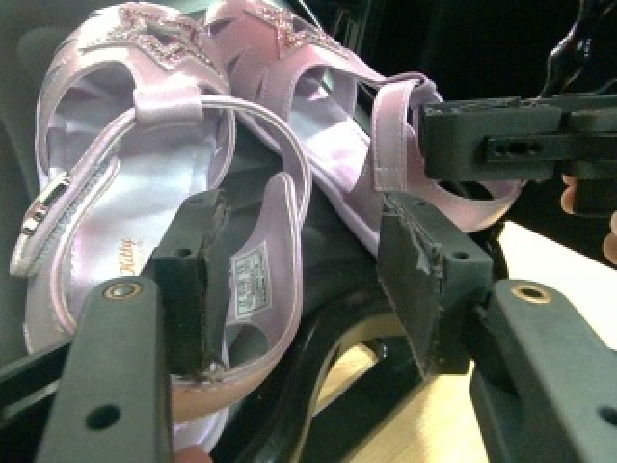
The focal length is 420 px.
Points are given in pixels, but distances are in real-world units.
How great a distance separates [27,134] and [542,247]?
1.631 feet

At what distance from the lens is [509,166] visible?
0.14 m

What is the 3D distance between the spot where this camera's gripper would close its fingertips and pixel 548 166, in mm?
86

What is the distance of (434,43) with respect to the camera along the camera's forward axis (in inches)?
51.23

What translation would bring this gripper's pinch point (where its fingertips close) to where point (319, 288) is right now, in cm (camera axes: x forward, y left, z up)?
(6.6, -0.7, -2.8)

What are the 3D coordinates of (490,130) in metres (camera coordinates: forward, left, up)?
(0.137, -0.057, 0.032)

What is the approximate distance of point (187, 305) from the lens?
0.08 metres

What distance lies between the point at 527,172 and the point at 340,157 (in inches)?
3.61

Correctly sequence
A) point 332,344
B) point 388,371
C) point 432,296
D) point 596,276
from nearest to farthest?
point 432,296 < point 332,344 < point 388,371 < point 596,276

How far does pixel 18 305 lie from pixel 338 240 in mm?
129

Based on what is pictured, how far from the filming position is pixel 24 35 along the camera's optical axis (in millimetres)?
175

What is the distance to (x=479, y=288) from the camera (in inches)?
3.21

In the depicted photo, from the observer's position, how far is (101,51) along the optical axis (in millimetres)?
130

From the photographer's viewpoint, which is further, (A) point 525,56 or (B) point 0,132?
(A) point 525,56

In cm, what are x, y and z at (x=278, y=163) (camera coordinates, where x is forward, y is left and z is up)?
(20.9, 1.5, 3.4)

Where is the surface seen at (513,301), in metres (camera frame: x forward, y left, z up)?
(0.073, -0.034, -0.012)

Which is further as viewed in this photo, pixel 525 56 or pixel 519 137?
pixel 525 56

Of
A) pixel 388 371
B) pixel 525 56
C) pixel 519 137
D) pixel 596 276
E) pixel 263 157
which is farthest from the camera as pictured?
pixel 525 56

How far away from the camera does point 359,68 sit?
0.633 feet

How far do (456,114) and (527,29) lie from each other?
124.5 cm

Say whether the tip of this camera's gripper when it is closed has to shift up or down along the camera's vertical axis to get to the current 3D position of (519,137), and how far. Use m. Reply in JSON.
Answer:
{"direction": "up", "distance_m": 0.025}

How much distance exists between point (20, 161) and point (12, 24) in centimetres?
7.7

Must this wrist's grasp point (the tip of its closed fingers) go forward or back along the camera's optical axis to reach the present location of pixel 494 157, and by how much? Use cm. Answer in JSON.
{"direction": "forward", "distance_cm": 3.0}

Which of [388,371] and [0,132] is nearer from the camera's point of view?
[0,132]

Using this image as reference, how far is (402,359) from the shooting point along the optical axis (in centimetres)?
28.5

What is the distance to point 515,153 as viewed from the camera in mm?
138

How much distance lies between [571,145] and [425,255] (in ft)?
0.25
